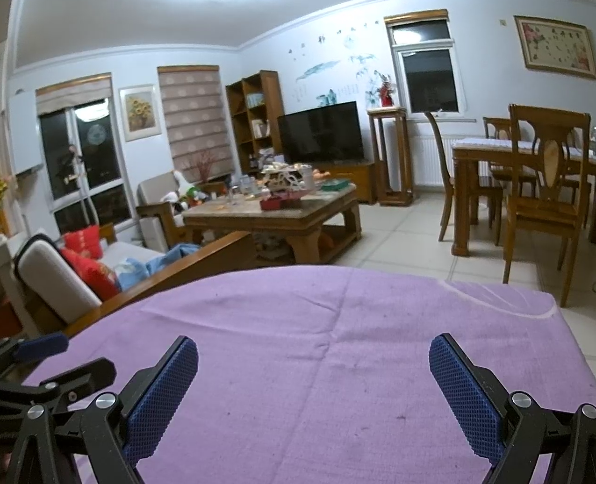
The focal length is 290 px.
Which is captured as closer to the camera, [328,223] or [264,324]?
[264,324]

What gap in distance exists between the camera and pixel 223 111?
4.16m

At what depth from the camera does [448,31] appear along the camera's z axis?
2.44m

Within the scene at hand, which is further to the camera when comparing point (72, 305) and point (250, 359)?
point (72, 305)

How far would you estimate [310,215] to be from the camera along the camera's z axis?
1813 mm

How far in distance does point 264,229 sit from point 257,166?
2675 millimetres

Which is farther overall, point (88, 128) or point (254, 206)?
point (88, 128)

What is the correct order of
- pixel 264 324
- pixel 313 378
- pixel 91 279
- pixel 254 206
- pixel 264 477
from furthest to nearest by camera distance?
pixel 254 206
pixel 91 279
pixel 264 324
pixel 313 378
pixel 264 477

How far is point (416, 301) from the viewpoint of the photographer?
0.842ft

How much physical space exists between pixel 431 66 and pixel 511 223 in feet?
8.76

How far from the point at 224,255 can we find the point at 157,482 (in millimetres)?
968

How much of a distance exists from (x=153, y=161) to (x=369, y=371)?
3.88 m

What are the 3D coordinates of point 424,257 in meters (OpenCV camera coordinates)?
(0.885, 0.102, 1.900)

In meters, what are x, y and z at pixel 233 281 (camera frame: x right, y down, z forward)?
(-0.084, 0.050, 0.367)

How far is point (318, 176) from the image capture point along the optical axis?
224.9 cm

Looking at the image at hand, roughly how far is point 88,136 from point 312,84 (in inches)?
121.08

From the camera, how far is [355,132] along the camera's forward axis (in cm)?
324.4

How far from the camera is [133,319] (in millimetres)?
316

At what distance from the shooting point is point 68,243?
6.526 feet

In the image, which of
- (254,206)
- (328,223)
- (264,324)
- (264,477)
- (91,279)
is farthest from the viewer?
(328,223)

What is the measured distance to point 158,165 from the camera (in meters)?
3.40

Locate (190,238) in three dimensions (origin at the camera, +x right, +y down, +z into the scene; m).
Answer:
(-1.011, -0.043, 2.610)

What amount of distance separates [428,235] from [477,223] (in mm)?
556
